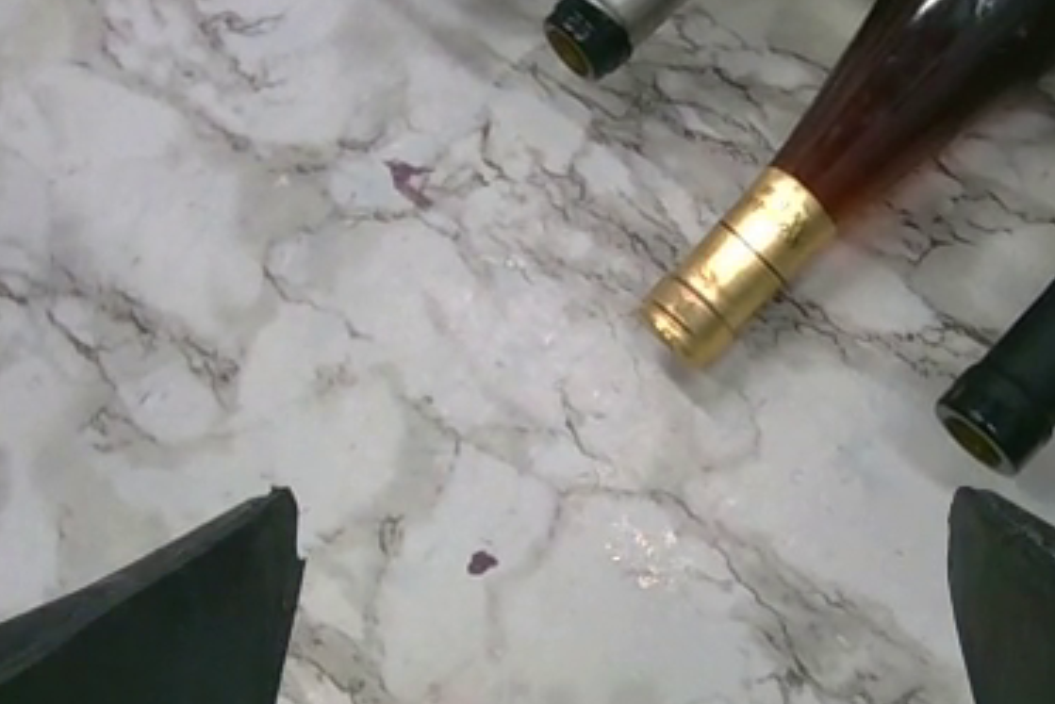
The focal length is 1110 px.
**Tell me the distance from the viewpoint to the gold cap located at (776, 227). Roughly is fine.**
Approx. 13 in

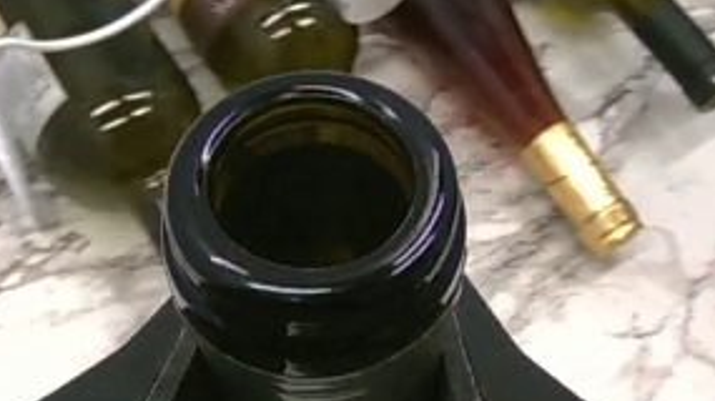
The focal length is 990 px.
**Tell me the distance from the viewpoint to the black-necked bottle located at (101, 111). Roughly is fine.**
Approx. 16 in

